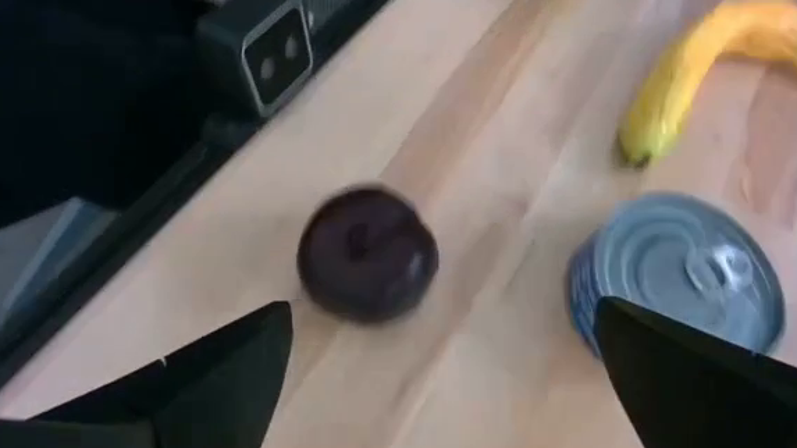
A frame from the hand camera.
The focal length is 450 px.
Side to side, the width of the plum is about 5.1 centimetres.
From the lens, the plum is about 16.4 centimetres away.
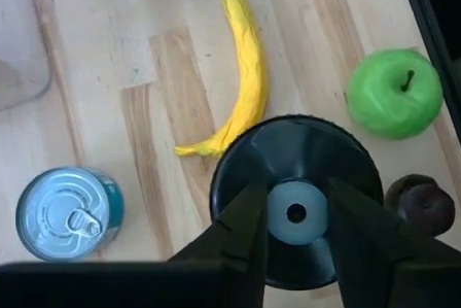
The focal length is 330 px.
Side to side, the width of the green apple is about 7.7 centimetres.
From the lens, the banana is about 30.6 centimetres away.
